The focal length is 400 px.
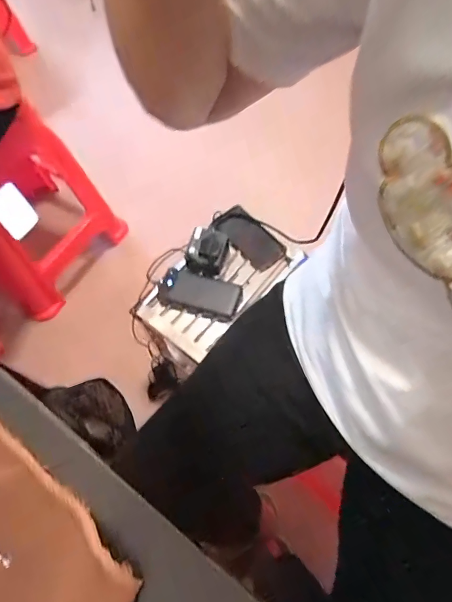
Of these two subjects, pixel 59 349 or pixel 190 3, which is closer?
pixel 190 3

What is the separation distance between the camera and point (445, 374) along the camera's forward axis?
0.286m

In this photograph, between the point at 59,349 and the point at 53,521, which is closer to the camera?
the point at 53,521

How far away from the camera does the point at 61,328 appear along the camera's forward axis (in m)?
1.043

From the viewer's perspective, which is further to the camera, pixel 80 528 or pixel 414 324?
pixel 414 324

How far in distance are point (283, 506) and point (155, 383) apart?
44.3 centimetres

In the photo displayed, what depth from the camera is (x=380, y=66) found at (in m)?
0.220

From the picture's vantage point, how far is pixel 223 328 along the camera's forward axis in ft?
2.422

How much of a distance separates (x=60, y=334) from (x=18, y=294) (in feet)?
0.623

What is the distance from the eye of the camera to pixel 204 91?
0.870ft

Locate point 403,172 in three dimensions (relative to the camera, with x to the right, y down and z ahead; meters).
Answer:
(0.105, -0.076, 0.235)

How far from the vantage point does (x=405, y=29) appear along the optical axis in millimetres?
204

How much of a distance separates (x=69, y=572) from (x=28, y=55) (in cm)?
202.3

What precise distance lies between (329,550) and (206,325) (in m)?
0.410

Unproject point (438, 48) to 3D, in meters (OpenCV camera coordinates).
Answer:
(0.108, -0.129, 0.203)

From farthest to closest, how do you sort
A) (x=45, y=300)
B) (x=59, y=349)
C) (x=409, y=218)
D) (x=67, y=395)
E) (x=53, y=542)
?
(x=45, y=300) > (x=59, y=349) > (x=67, y=395) > (x=409, y=218) > (x=53, y=542)

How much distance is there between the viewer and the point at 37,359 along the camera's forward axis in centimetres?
101.2

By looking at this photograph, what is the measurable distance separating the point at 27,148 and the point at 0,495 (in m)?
0.930

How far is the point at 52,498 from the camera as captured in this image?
226mm

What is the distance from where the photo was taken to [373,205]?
0.956ft

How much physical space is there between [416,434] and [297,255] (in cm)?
55.0

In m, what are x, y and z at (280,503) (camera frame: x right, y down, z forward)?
(0.094, 0.347, 0.680)

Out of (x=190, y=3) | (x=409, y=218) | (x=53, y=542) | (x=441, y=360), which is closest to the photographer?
(x=190, y=3)
